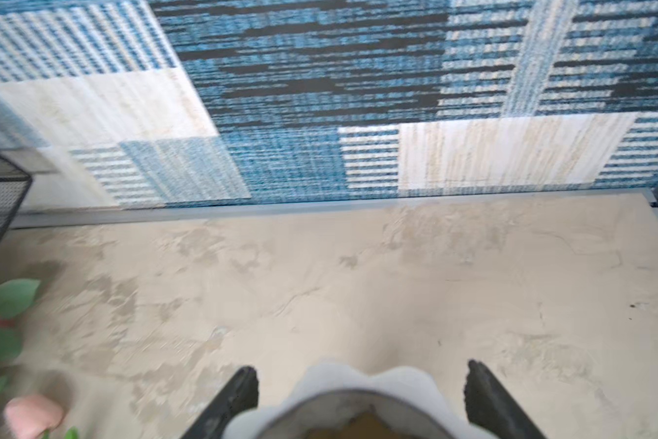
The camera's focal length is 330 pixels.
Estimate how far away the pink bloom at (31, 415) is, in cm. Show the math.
Actual size ≈ 4.2 cm
Edges: (17, 397), (44, 432)
Apparent size = √((44 - 17)² + (432 - 397)²) = 44 px
Depth = focal length × actual size / apparent size = 330 × 4.2 / 44 = 31.5 cm
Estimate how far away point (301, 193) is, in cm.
46.7
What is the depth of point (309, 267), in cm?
40.5
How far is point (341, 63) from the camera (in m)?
0.31
